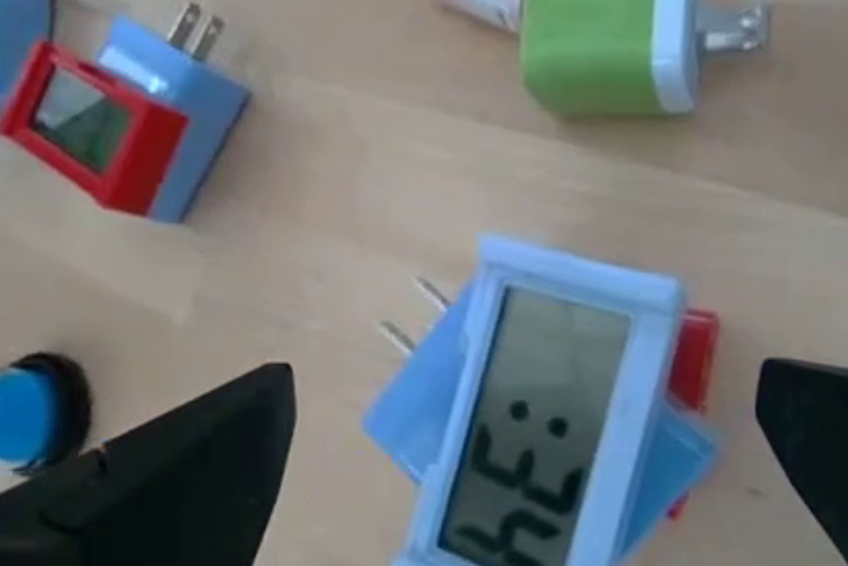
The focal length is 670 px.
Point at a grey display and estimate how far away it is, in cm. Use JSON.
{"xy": [541, 438], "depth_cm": 11.0}
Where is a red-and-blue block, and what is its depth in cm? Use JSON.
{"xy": [83, 106], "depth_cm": 20.7}
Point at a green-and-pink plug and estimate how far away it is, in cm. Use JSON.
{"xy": [609, 21], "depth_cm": 15.1}
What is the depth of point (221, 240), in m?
0.230
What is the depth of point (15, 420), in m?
0.236
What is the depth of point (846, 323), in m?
0.153
